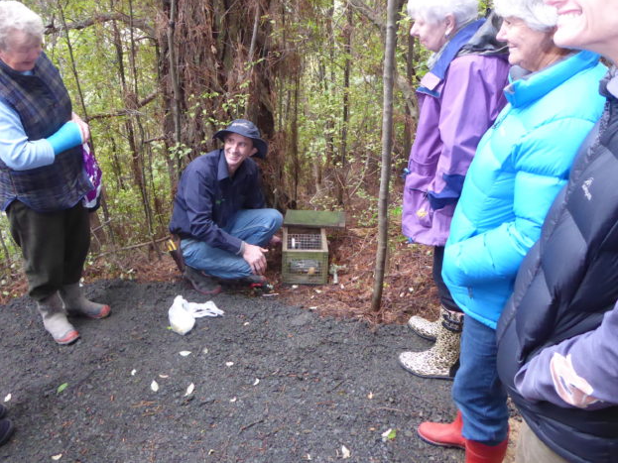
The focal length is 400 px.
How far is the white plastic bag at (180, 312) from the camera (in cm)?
282.2
